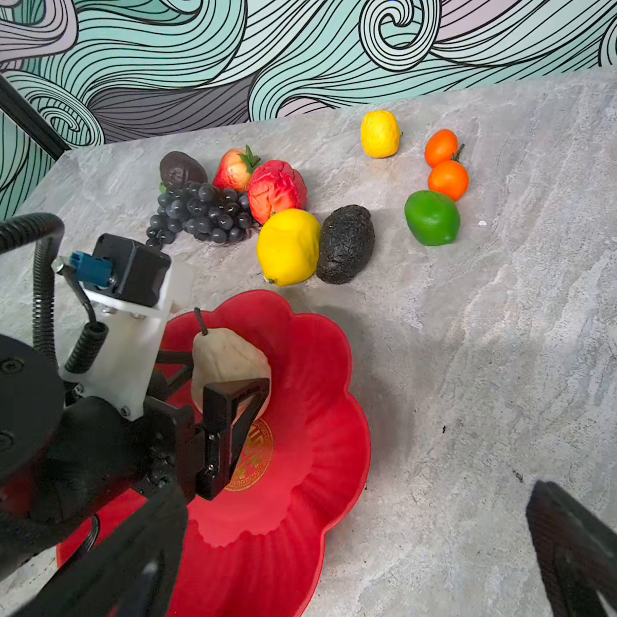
Operator: Say which of the lemon @ (289, 234) and the red scalloped fruit bowl @ (255, 538) is closer to the gripper's fingertips.
Robot: the red scalloped fruit bowl
Operator: Camera distance of the avocado @ (347, 228)? No need to be exact. Spell it out.
Robot: thirty-four centimetres
